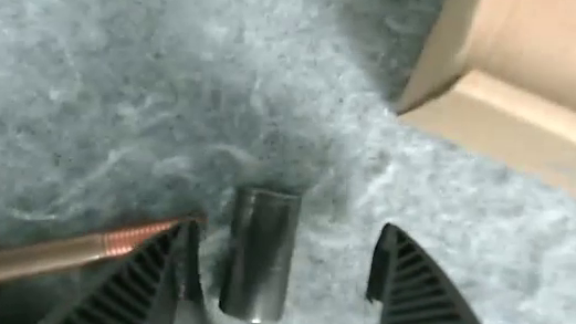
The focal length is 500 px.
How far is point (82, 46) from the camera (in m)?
0.152
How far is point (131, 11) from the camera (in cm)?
15.1
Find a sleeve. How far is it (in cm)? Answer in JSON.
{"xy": [261, 253], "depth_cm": 12.9}
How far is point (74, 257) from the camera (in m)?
0.139
